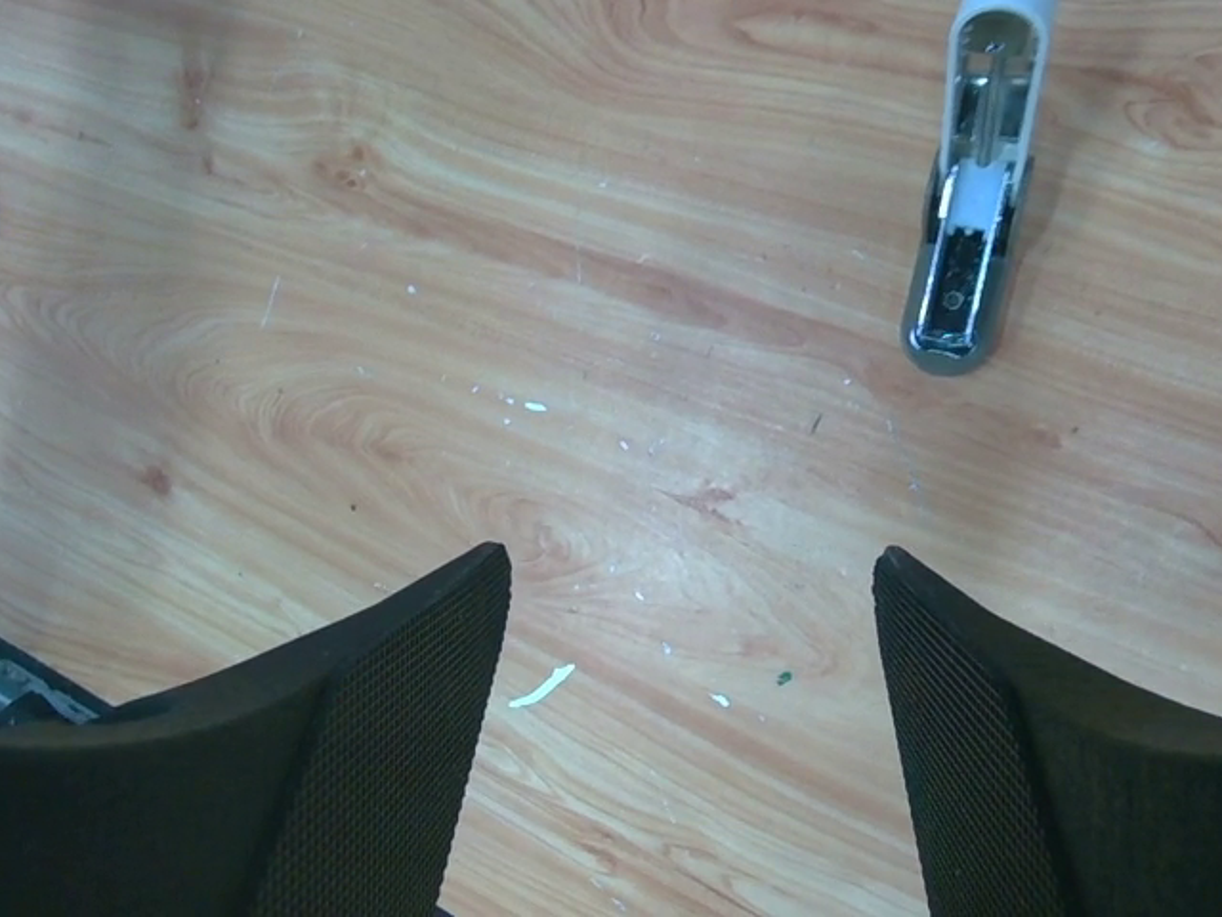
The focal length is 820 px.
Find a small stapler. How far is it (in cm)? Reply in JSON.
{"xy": [984, 48], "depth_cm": 19.2}
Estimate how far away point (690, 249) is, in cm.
28.2
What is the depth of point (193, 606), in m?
0.368
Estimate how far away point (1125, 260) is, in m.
0.241
